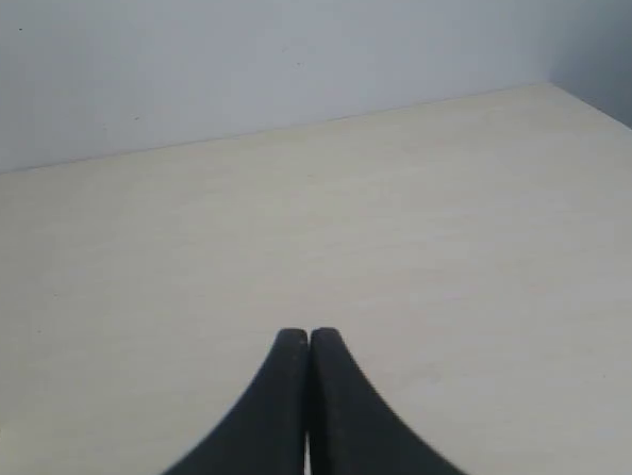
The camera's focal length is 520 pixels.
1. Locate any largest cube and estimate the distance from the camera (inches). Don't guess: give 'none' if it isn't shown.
none
